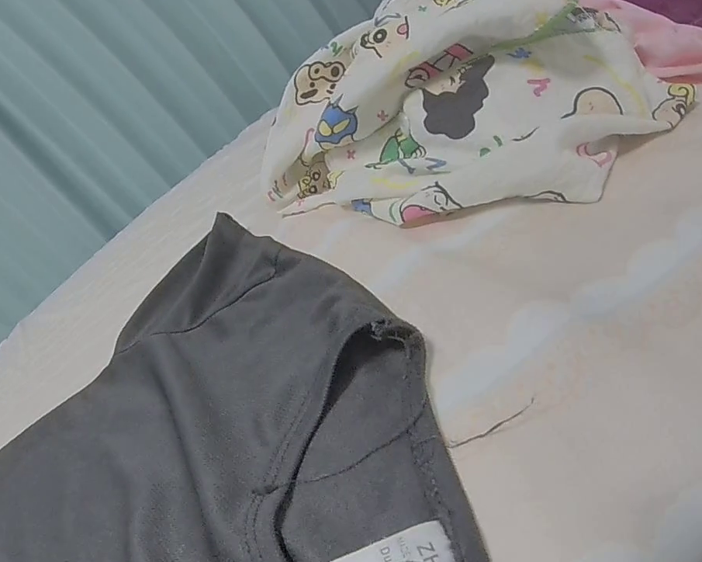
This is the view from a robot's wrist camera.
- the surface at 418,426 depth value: 13cm
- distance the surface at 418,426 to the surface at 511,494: 4cm
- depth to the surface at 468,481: 11cm
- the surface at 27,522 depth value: 17cm
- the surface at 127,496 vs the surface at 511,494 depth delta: 5cm
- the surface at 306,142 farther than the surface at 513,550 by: 23cm
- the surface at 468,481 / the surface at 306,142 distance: 27cm
